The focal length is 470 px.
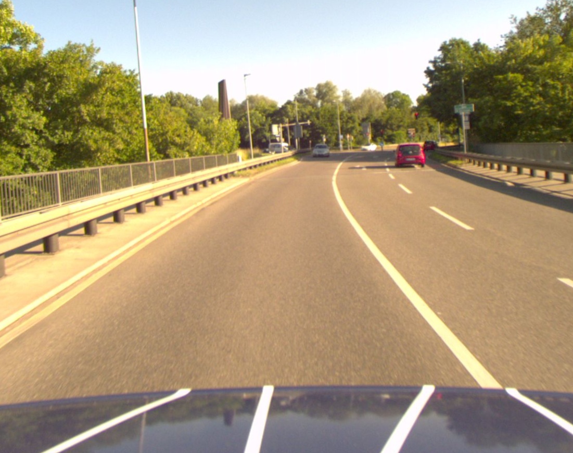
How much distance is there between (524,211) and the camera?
403 inches

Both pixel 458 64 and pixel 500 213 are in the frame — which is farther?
pixel 458 64

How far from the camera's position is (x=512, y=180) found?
16483 millimetres

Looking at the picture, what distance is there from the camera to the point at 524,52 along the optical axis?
37.4m

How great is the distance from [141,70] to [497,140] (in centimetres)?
2367

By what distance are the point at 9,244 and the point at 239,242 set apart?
390 centimetres

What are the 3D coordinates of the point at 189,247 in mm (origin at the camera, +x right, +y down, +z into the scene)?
(-1661, 328, 8083)

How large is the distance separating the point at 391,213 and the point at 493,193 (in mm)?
4679

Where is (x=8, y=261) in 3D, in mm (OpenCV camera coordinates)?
(-3077, 370, 5220)

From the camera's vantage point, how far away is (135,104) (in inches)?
822

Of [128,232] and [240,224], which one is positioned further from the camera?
[240,224]

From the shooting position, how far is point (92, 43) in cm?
2235

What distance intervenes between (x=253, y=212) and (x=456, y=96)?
4032cm

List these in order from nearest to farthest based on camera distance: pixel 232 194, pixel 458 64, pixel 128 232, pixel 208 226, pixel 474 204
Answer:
1. pixel 128 232
2. pixel 208 226
3. pixel 474 204
4. pixel 232 194
5. pixel 458 64

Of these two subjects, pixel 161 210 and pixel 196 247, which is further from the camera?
pixel 161 210

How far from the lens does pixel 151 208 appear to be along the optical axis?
1256 cm

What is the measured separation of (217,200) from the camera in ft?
47.3

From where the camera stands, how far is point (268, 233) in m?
9.11

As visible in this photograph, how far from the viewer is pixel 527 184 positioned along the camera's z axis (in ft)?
50.1

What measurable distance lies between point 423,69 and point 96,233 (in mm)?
56732

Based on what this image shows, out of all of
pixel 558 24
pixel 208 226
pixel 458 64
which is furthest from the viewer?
pixel 558 24

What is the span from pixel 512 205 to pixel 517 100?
28159 mm

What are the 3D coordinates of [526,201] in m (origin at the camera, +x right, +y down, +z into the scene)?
(5.80, -0.65, 11.82)
